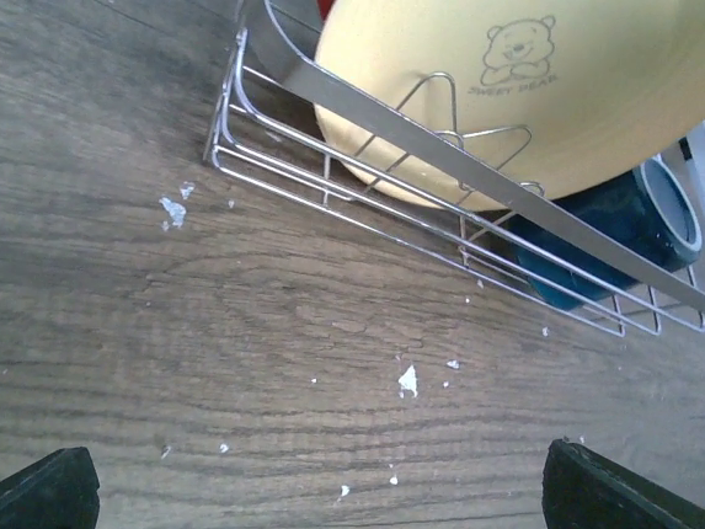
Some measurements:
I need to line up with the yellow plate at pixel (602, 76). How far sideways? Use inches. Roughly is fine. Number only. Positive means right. 6
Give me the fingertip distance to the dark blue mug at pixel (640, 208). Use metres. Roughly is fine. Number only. 0.28
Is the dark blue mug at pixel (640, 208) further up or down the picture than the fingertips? up
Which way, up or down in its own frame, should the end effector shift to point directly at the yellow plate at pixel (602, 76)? up
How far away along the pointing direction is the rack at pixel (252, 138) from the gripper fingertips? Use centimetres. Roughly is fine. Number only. 22
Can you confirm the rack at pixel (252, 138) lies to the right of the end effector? no
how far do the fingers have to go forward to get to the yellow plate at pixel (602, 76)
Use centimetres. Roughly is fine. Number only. 20
